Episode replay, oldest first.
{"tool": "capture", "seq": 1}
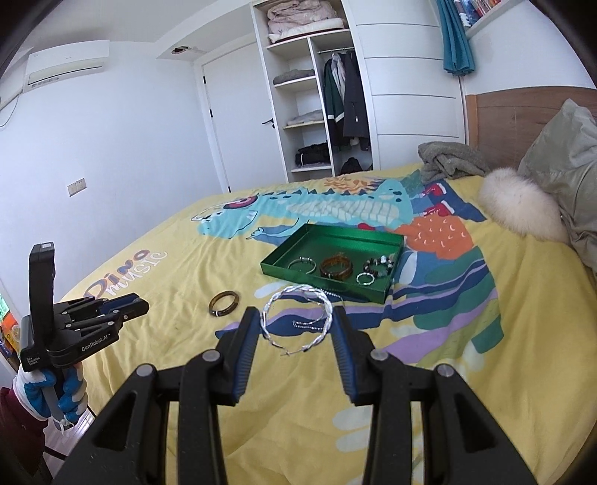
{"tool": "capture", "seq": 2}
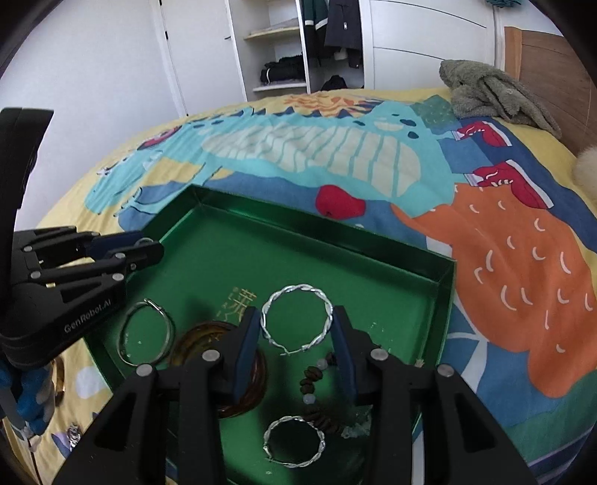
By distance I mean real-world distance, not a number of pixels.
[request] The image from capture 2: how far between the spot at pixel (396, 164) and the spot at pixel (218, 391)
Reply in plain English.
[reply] The vector from the spot at pixel (396, 164) to the spot at pixel (218, 391) has a length of 0.33 m.
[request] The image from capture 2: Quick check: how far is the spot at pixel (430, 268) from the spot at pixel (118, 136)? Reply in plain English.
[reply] Taking depth into account, the spot at pixel (430, 268) and the spot at pixel (118, 136) are 2.23 m apart.
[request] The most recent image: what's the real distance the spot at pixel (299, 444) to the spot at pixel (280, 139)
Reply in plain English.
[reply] From the spot at pixel (299, 444) to the spot at pixel (280, 139) it is 0.42 m.
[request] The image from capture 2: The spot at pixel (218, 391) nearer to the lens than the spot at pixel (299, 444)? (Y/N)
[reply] Y.
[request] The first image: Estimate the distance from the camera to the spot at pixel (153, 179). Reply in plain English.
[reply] From where the picture was taken, the spot at pixel (153, 179) is about 1.82 m away.
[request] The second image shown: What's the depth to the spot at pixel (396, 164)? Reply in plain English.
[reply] The picture puts the spot at pixel (396, 164) at a depth of 0.29 m.
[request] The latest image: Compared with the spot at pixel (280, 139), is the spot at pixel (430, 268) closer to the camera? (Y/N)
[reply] Y.
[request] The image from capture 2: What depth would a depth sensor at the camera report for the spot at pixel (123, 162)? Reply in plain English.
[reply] Measured from the camera, the spot at pixel (123, 162) is 0.55 m away.
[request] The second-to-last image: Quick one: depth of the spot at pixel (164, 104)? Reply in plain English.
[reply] The estimated depth of the spot at pixel (164, 104) from the camera is 1.75 m.
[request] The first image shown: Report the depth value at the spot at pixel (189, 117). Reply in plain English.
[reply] From where the picture was taken, the spot at pixel (189, 117) is about 2.11 m away.
